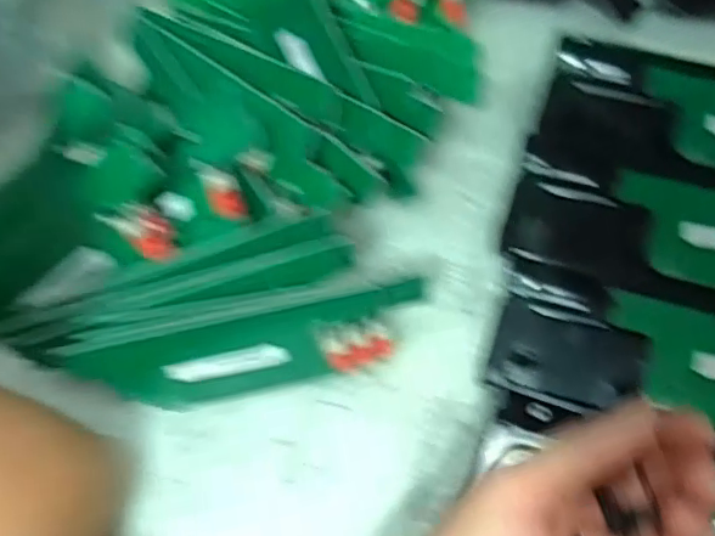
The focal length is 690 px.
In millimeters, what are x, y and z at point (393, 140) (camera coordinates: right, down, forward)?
(18, -61, 330)

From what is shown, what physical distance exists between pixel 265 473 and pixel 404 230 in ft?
0.448

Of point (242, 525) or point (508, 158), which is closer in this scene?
point (242, 525)

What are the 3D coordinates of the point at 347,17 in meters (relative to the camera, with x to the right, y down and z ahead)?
(-0.004, -0.130, 0.363)

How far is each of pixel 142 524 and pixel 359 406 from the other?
108mm

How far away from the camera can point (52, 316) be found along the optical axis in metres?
0.320

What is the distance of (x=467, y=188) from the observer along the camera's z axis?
0.367 m

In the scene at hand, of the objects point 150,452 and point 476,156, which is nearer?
point 150,452

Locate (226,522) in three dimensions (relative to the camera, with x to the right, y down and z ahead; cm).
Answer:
(-5.7, 11.4, 32.5)

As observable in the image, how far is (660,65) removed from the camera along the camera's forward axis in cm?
36.5

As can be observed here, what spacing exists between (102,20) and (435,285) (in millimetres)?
239

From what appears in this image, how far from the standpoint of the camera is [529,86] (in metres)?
0.390

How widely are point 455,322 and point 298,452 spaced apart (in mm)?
97

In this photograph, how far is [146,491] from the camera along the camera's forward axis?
1.095ft

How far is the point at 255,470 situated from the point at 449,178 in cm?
17.7

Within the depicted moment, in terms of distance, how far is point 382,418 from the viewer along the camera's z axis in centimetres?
33.4

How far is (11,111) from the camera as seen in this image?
0.396m

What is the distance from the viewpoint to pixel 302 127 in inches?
12.81

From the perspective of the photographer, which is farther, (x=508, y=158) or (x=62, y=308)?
(x=508, y=158)

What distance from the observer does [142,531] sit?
330 millimetres

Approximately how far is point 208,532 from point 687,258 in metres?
0.263
